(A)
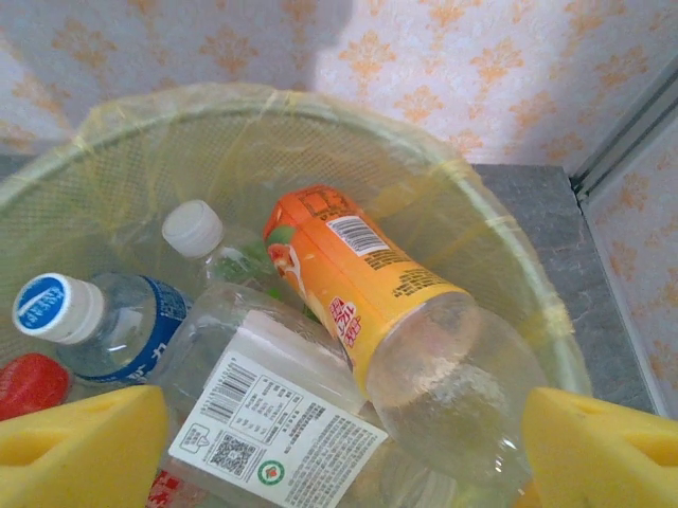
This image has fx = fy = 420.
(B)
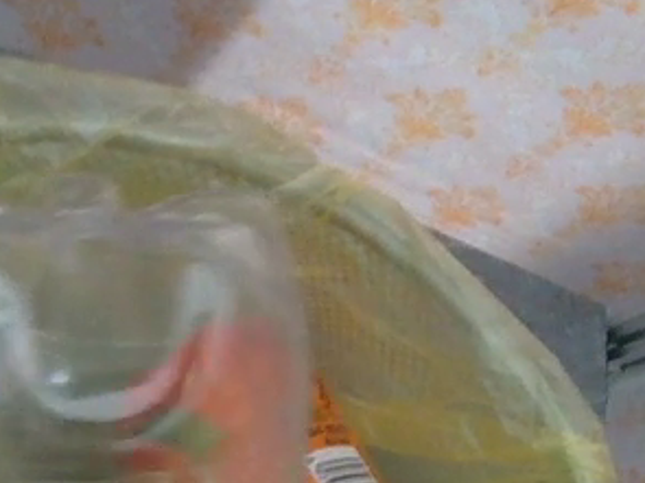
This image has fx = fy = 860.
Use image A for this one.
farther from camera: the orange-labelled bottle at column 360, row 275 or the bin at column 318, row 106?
the bin
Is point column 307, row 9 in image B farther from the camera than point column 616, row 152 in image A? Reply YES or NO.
NO
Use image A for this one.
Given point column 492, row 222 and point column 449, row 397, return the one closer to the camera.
point column 449, row 397
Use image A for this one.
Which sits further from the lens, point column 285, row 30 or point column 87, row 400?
point column 285, row 30
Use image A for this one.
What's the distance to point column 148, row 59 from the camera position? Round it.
43 centimetres
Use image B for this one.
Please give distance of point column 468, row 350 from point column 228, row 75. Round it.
33 centimetres
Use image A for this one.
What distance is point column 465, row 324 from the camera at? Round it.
16 centimetres
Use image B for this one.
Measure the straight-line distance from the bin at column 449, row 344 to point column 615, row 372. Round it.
52 centimetres
